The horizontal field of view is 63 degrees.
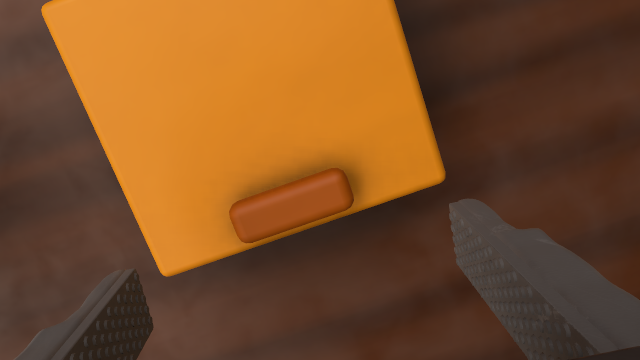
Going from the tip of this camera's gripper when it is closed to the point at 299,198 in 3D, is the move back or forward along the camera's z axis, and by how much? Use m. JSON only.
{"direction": "forward", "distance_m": 0.019}

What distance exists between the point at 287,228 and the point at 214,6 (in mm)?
90

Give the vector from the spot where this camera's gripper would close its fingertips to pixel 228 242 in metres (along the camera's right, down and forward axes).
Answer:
(-0.031, -0.004, 0.036)

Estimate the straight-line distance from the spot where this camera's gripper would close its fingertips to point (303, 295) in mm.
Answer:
118

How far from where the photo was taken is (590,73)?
10.71 inches

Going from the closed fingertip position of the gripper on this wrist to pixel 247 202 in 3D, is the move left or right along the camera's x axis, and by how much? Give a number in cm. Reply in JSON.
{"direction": "left", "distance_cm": 2.1}

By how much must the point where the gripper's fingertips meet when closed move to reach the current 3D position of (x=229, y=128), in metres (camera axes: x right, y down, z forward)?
(-0.029, -0.051, 0.025)

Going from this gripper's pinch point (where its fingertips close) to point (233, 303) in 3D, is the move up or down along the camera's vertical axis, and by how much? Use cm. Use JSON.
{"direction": "down", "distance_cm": 4.0}

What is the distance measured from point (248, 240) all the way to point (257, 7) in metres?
0.091

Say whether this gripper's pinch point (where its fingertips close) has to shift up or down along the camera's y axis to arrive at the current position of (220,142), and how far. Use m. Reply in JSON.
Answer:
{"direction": "up", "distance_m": 0.046}

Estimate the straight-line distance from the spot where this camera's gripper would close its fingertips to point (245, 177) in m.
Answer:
0.049

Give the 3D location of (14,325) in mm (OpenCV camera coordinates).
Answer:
(-173, 83, 294)

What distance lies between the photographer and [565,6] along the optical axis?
0.865 ft

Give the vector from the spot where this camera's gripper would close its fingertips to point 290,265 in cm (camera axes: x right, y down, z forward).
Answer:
(-0.9, 1.8, 10.8)

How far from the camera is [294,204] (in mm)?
203

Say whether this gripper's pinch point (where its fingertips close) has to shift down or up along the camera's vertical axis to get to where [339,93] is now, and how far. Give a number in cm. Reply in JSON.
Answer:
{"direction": "up", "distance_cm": 6.5}

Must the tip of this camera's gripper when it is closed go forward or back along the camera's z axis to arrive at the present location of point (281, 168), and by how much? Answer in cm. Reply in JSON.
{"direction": "forward", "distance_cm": 3.0}

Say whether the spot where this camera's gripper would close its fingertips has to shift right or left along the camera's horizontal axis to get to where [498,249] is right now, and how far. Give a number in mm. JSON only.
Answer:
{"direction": "right", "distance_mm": 54}

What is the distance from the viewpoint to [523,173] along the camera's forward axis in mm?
283

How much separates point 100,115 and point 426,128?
0.429 feet
